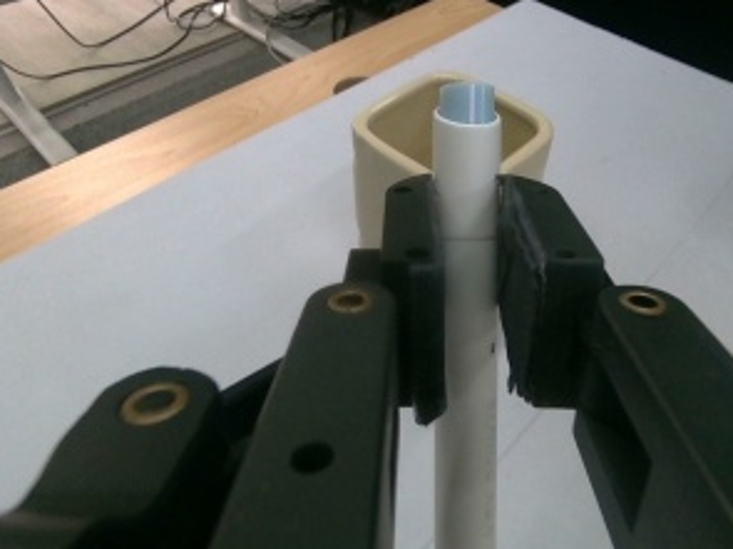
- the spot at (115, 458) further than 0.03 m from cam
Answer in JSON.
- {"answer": true}
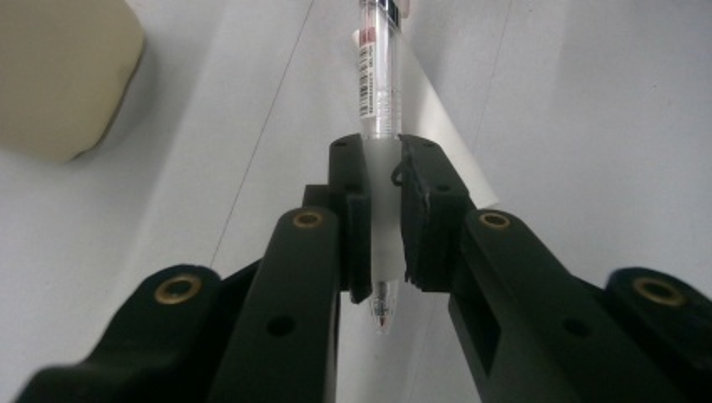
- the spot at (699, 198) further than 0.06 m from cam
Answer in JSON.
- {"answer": true}
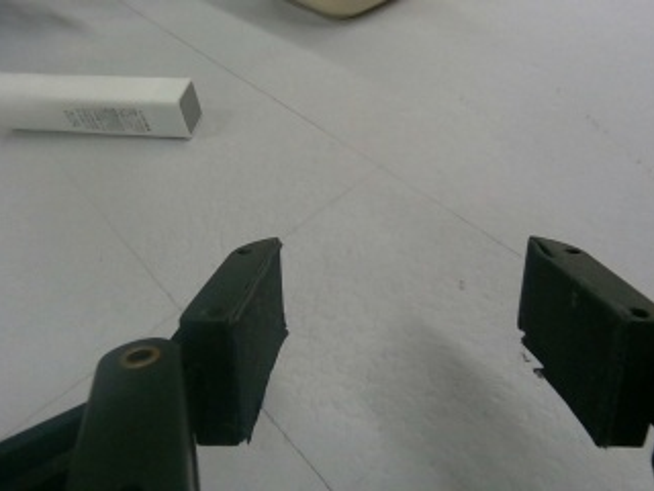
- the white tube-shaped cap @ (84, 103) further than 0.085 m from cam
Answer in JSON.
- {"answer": true}
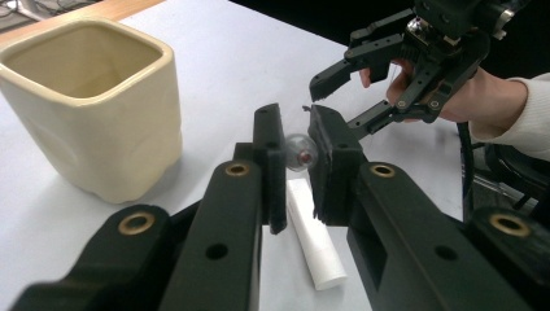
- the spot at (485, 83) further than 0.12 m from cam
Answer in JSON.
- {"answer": true}
